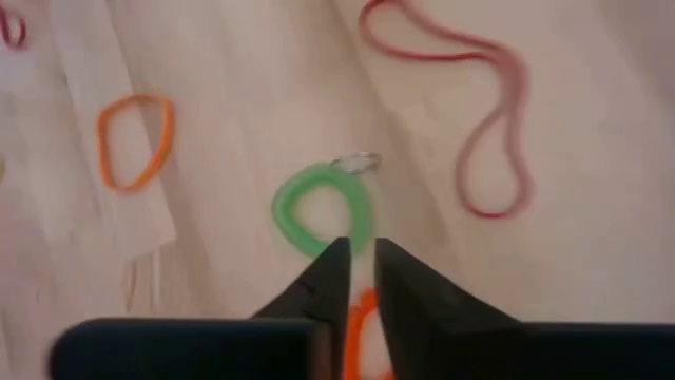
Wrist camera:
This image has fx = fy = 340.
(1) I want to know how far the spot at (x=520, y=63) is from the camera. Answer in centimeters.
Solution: roughly 16.7 cm
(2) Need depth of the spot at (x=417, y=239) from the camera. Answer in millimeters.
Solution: roughly 168 mm
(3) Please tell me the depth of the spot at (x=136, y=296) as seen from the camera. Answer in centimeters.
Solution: roughly 20.0 cm
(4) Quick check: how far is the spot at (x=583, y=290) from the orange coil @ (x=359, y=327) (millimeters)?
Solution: roughly 103 mm
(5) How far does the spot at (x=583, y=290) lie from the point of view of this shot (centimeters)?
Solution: roughly 15.0 cm
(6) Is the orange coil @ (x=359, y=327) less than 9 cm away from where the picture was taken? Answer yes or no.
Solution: no
